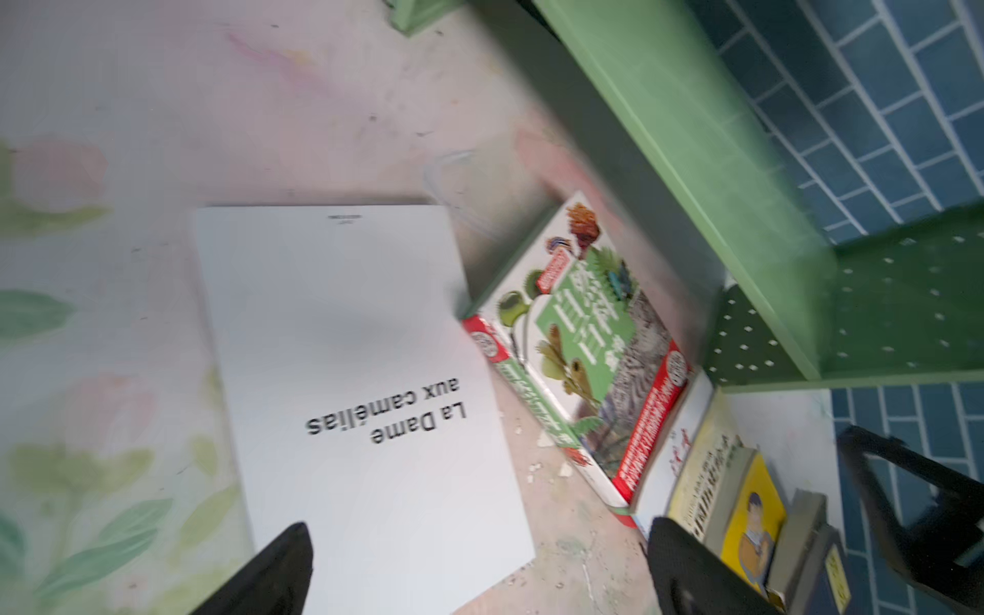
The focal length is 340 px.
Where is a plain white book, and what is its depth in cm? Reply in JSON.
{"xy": [336, 291], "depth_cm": 25.9}
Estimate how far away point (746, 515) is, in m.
0.39
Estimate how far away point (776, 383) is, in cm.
37.5
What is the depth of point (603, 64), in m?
0.25
